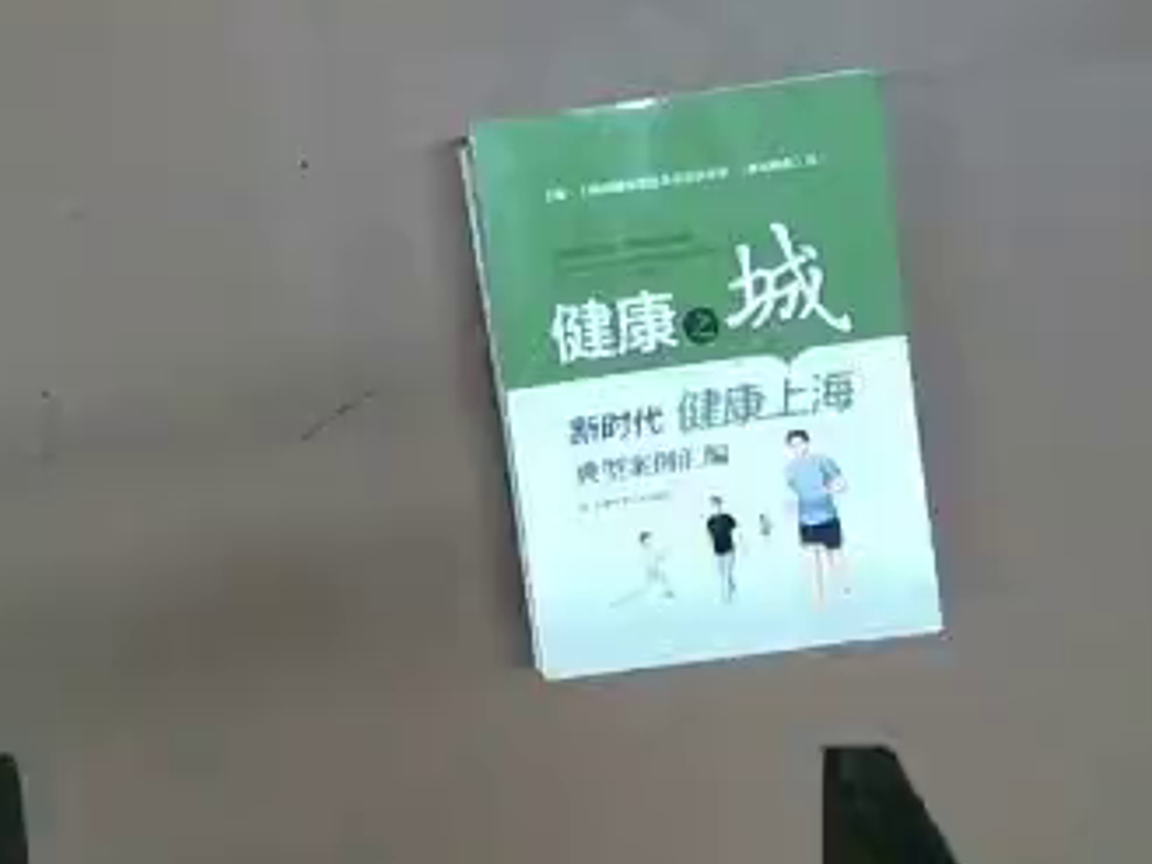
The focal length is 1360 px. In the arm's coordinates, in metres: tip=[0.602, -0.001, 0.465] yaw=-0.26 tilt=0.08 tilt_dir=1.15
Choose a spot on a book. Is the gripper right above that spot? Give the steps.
Book: at (688, 260)
Going straight down, the gripper lands at: (481, 367)
Gap right in the image ≈ 0.088 m
Gap up in the image ≈ 0.048 m
Image right, in the arm's axes = (cos(yaw), sin(yaw)) = (cos(-0.26), sin(-0.26)) = (0.966, -0.257)
Image up, in the arm's axes = (-sin(yaw), cos(yaw)) = (0.257, 0.966)
Move = gap right * image right + gap up * image up = 0.088 * (0.966, -0.257) + 0.048 * (0.257, 0.966) = (0.097, 0.024) m
New position = tip + move = (0.602, -0.001) + (0.097, 0.024) = (0.699, 0.023) m
Length of the move = sqrt(0.097^2 + 0.024^2) = 0.100 m
Lined up (within 0.02 m)? 0.100 >= 0.02, so no
